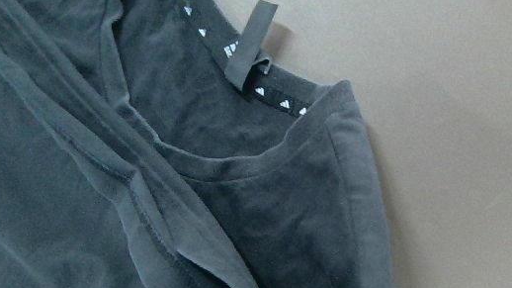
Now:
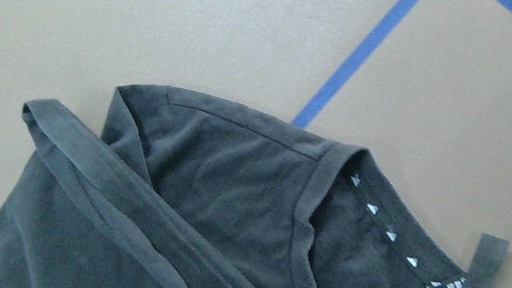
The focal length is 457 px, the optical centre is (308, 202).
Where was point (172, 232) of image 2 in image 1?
[1, 8]
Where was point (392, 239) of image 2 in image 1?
[189, 13]
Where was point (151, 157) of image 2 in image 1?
out of view
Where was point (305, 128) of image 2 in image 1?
out of view
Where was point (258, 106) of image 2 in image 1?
out of view
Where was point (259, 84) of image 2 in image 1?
out of view
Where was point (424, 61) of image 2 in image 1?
out of view
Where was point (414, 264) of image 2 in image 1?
[203, 34]
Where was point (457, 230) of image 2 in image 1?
[247, 6]
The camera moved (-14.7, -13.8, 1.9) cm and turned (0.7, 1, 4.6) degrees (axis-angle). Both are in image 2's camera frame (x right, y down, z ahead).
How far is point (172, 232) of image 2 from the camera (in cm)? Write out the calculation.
Same point in image 1: (1, 8)
Lens distortion: small
With the camera's turn undone = (1, 8) rotated by (-0.7, -1, -4.6) degrees = (-24, 38)
Disparity in x = -24 - 172 = -196 px
Pixels from centre = -24 - 308 = -332 px
Depth = (focal length * move right - pixels from centre * move ahead) / disparity = (457 * (-14.7) - (-332) * 1.9) / (-196) = (-6717.9 - (-630.8)) / (-196) = -6087.1 / (-196) = 31.1 cm
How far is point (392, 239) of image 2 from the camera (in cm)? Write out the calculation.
Same point in image 1: (189, 13)
Lens distortion: small
With the camera's turn undone = (189, 13) rotated by (-0.7, -1, -4.6) degrees = (166, 29)
Disparity in x = 166 - 392 = -226 px
Pixels from centre = 166 - 308 = -142 px
Depth = (focal length * move right - pixels from centre * move ahead) / disparity = (457 * (-14.7) - (-142) * 1.9) / (-226) = (-6717.9 - (-269.8)) / (-226) = -6448.1 / (-226) = 28.5 cm
